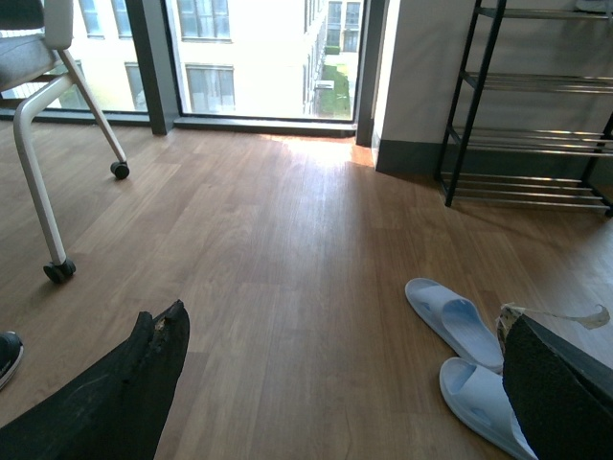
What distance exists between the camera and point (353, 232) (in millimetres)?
1041

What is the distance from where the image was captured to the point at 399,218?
1110 millimetres

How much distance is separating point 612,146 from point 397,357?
3.567ft

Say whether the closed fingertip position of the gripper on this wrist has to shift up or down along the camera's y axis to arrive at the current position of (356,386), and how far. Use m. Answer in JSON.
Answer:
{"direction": "down", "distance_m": 0.237}

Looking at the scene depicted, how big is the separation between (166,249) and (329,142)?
90.1 centimetres

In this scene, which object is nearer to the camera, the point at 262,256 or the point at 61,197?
the point at 262,256

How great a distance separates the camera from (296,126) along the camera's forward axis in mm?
1709

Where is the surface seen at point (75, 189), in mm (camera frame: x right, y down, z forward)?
(-745, -149, 1224)

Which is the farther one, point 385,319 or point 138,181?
point 138,181

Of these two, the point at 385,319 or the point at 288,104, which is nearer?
the point at 385,319

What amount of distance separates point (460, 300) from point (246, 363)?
429mm

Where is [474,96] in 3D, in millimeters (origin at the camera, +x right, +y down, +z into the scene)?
(466, -386, 1051)

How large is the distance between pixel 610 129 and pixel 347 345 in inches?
45.15

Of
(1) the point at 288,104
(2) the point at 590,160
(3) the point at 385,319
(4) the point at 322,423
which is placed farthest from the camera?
(1) the point at 288,104

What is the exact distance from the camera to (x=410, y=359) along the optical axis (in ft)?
2.293

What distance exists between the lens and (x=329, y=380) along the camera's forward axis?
0.659 meters

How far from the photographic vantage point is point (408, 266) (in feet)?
3.005

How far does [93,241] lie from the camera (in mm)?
989

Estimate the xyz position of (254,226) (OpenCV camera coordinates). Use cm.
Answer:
(-14.3, -2.5, 105.9)

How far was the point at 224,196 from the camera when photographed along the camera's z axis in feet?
3.929

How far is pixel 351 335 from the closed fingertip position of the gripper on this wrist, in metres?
0.667

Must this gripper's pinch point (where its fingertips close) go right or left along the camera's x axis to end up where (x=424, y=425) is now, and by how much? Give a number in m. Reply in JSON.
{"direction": "right", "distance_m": 0.178}

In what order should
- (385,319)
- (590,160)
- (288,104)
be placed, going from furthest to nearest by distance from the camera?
1. (288,104)
2. (590,160)
3. (385,319)

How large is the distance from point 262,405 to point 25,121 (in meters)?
0.729

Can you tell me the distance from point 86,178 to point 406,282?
109.5cm

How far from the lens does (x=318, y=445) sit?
1.869ft

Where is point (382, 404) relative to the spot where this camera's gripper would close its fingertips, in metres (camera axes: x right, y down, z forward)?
(0.117, 0.258, 0.526)
